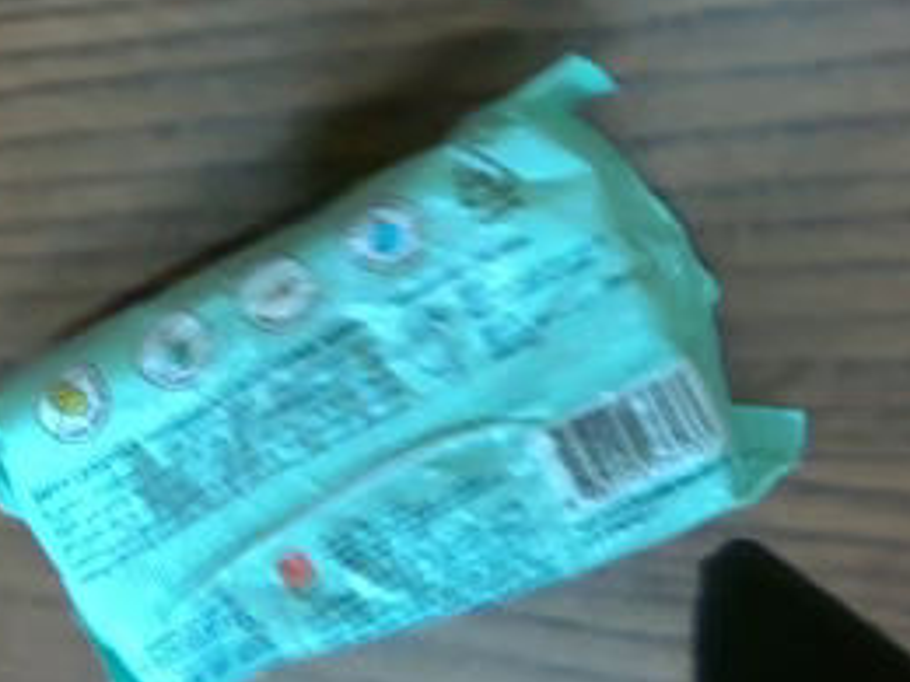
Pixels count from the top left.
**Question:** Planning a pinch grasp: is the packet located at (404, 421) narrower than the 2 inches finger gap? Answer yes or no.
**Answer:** no

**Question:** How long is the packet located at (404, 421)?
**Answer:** 4.6 inches

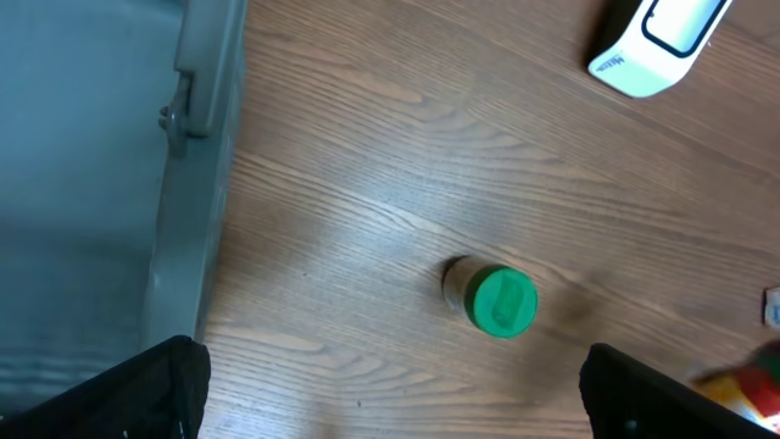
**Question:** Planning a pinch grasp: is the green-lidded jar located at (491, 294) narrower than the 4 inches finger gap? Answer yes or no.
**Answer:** yes

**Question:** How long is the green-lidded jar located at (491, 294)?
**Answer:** 4.0 inches

